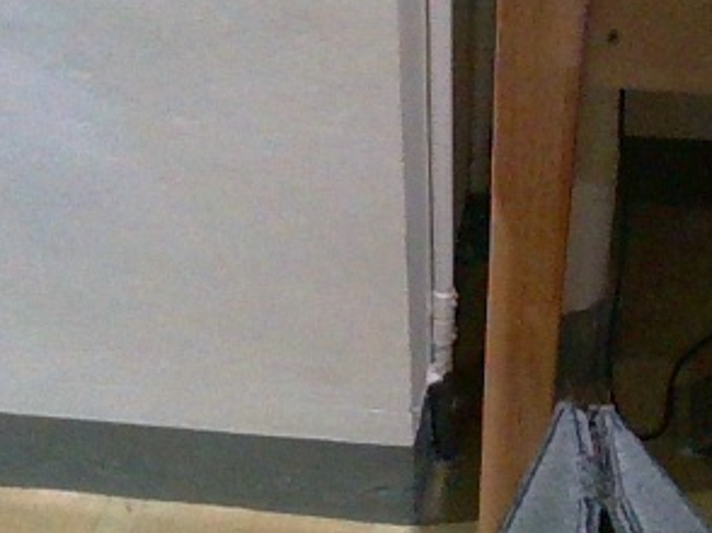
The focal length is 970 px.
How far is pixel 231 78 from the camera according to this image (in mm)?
795

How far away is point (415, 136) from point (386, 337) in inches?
7.96

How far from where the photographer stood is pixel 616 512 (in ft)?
0.26

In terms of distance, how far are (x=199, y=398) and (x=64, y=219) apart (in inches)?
8.89

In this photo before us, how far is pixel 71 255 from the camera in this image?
92.9 cm

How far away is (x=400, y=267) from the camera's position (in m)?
0.87

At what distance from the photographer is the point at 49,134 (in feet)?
2.82

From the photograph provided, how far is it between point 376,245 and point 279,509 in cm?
37.3

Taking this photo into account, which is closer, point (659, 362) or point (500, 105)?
point (500, 105)

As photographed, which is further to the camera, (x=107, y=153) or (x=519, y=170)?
(x=107, y=153)

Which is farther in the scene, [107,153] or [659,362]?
[659,362]

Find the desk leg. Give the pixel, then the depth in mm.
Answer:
(531, 175), 446 mm

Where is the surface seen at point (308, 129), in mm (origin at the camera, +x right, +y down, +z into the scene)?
(-37, -113, 807)

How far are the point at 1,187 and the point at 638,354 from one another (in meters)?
0.80

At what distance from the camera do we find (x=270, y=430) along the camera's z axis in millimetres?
1012

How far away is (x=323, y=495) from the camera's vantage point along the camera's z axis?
105.5 cm

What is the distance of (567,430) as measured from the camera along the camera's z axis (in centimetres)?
9.1

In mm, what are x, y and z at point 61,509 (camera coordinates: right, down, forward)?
(-317, 266, 1118)
